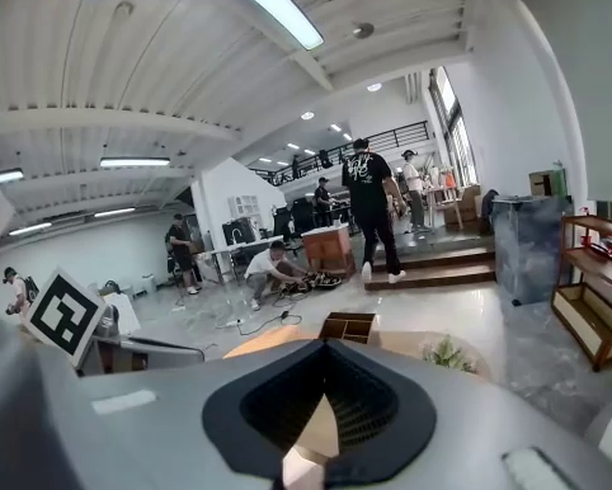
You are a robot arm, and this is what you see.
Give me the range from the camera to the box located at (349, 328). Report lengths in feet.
I'd say 2.1 feet.
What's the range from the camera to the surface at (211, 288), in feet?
Depth: 12.7 feet.
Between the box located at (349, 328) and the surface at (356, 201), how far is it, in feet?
Estimated: 4.7 feet.
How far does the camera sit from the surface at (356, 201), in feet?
The surface at (356, 201) sits about 6.0 feet away.
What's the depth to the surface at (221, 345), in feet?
It's roughly 5.4 feet from the lens.
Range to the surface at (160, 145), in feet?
I'd say 8.7 feet.
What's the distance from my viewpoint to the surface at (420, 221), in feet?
About 9.8 feet.
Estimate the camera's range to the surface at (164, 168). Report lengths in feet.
Estimated at 11.3 feet.
